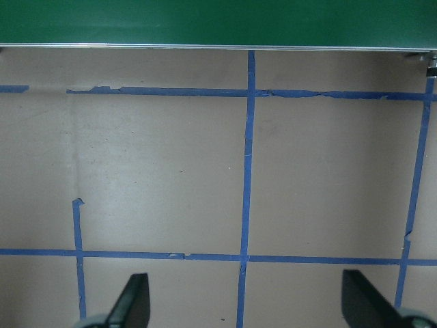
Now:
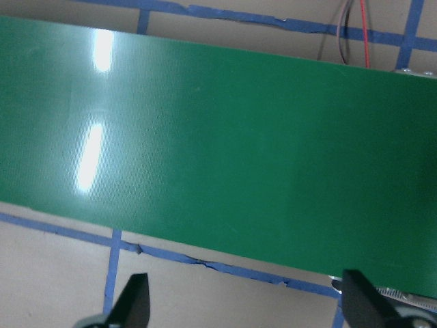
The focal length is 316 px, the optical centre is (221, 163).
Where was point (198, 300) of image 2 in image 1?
[320, 125]
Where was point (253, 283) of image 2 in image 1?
[362, 101]
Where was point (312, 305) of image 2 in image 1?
[407, 109]
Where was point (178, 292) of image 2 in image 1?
[304, 122]
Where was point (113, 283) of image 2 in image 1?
[250, 127]
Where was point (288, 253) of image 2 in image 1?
[412, 37]
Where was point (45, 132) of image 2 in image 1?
out of view
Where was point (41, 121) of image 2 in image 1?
out of view
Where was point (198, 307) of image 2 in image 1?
[321, 131]
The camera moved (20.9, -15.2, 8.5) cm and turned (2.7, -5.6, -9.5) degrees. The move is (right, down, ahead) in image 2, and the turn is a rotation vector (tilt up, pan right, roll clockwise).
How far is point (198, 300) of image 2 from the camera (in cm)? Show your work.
In image 1: (320, 125)
Lens distortion: small
Corrected for the turn = (320, 125) rotated by (-2.7, 5.6, 9.5) degrees = (358, 159)
Shift in x = 358 - 198 = 160 px
Pixels from centre = 358 - 221 = 137 px
Depth = (focal length × move right - pixels from centre × move ahead) / shift = (316 × 20.9 - 137 × 8.5) / 160 = (6604.4 - 1164.5) / 160 = 5439.9 / 160 = 34.0 cm
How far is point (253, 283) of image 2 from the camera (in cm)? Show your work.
In image 1: (362, 101)
Lens distortion: small
Corrected for the turn = (362, 101) rotated by (-2.7, 5.6, 9.5) degrees = (407, 141)
Shift in x = 407 - 253 = 154 px
Pixels from centre = 407 - 221 = 186 px
Depth = (focal length × move right - pixels from centre × move ahead) / shift = (316 × 20.9 - 186 × 8.5) / 154 = (6604.4 - 1581) / 154 = 5023.4 / 154 = 32.6 cm
